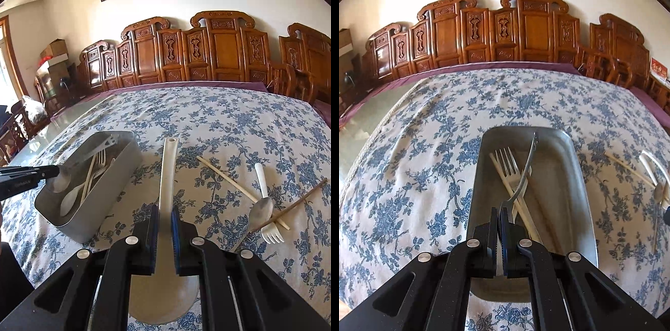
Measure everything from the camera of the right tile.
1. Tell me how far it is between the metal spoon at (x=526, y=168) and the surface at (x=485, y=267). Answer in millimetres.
173
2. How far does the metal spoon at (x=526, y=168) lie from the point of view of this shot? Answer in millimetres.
225
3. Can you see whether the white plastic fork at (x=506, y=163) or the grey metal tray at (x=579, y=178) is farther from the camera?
white plastic fork
